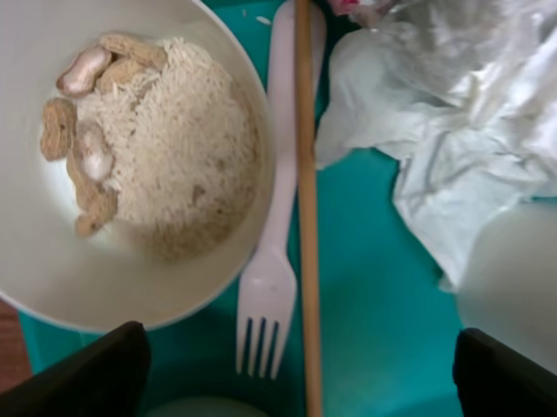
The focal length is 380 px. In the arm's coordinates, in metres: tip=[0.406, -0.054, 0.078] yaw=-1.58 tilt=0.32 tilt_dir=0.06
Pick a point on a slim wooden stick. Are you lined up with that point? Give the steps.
Slim wooden stick: pixel (303, 28)
Spot straight below the gripper: (304, 265)
Offset right in the image ≈ -0.001 m
Offset up in the image ≈ 0.097 m
Image right, in the arm's axes = (cos(yaw), sin(yaw)) = (cos(-1.58), sin(-1.58)) = (-0.009, -1.000)
Image up, in the arm's axes = (-sin(yaw), cos(yaw)) = (1.000, -0.009)
Move = offset right × image right + offset up × image up = -0.001 × (-0.009, -1.000) + 0.097 × (1.000, -0.009) = (0.097, 0.000) m
New position = tip + move = (0.406, -0.054) + (0.097, 0.000) = (0.503, -0.054) m
Distance to move = √(0.097² + 0.000²) = 0.097 m
Lined up (within 0.02 m)? 0.097 ≥ 0.02, so no
